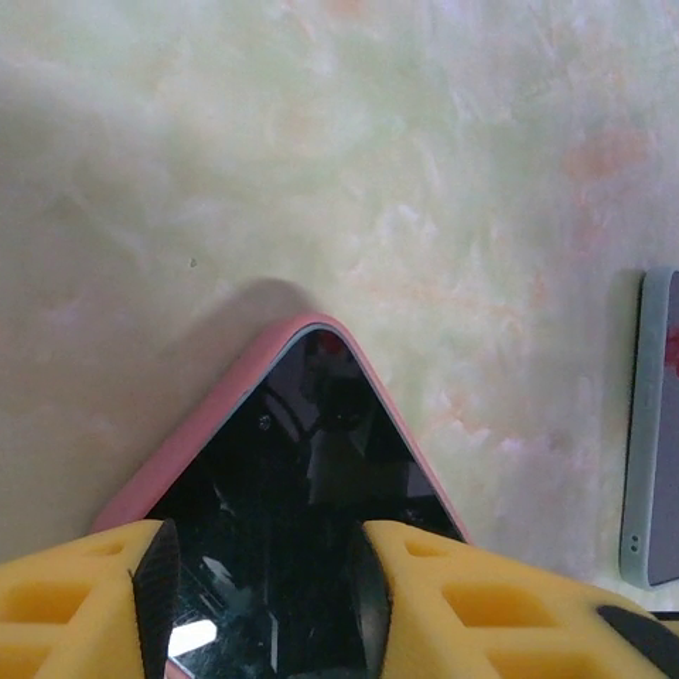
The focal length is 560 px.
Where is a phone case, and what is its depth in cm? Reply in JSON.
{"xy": [657, 283], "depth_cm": 25.6}
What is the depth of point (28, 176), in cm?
9.4
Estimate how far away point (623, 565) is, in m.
0.248
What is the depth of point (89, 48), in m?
0.100
